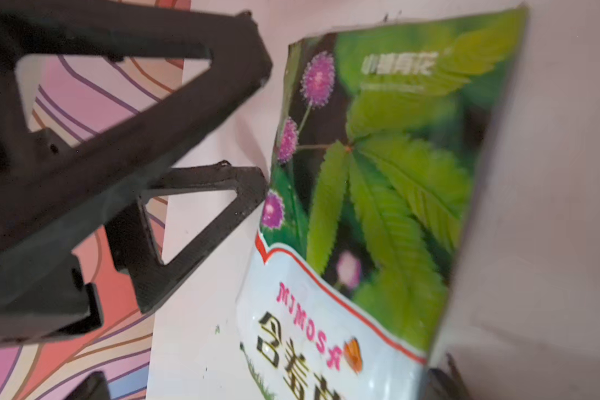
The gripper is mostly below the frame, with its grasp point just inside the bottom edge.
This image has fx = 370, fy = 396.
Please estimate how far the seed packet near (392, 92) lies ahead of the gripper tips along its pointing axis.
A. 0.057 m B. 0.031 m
A. 0.057 m

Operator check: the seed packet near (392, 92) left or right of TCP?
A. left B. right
B. right

